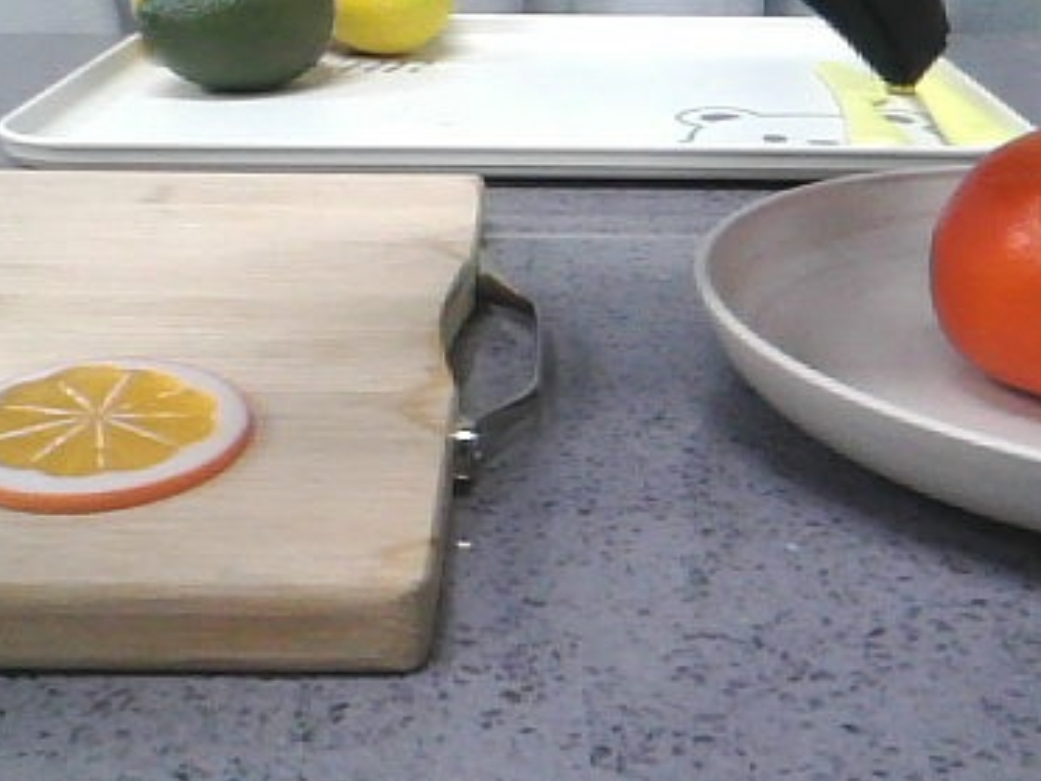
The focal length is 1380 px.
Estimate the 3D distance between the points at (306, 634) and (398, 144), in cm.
28.4
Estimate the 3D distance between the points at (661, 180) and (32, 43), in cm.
43.6
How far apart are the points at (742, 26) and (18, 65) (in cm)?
39.5
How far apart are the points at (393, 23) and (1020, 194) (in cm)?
41.9
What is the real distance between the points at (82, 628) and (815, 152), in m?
0.33
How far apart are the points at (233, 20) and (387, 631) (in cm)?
40.9
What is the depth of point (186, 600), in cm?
21.9
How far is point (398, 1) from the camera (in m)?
0.64
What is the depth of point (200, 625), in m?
0.22
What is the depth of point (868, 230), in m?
0.39
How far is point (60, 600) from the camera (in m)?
0.22
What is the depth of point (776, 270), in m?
0.37
